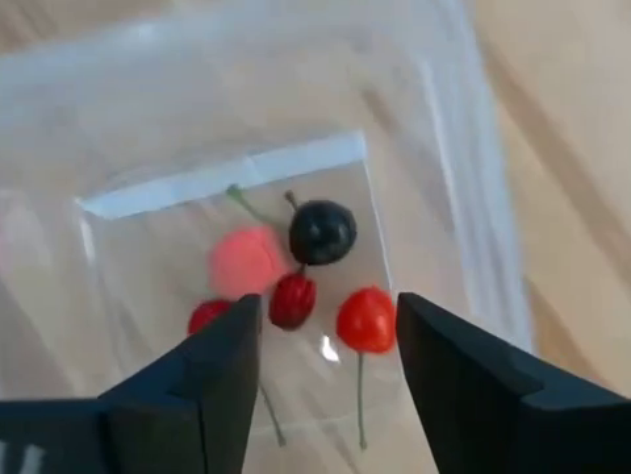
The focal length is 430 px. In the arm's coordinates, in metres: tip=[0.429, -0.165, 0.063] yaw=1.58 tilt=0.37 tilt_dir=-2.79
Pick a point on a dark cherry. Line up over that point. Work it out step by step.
Dark cherry: pixel (324, 231)
Going straight down, the gripper lands at: (340, 284)
Offset right in the image ≈ -0.005 m
Offset up in the image ≈ 0.021 m
Image right, in the arm's axes = (cos(yaw), sin(yaw)) = (cos(1.58), sin(1.58)) = (-0.009, 1.000)
Image up, in the arm's axes = (-sin(yaw), cos(yaw)) = (-1.000, -0.009)
Move = offset right · image right + offset up · image up = -0.005 · (-0.009, 1.000) + 0.021 · (-1.000, -0.009) = (-0.021, -0.005) m
Goal = tip + move = (0.429, -0.165) + (-0.021, -0.005) = (0.408, -0.170) m
Distance to move = √((-0.021)² + (-0.005)²) = 0.022 m
Already lined up (within 0.02 m)? 0.022 ≥ 0.02, so no
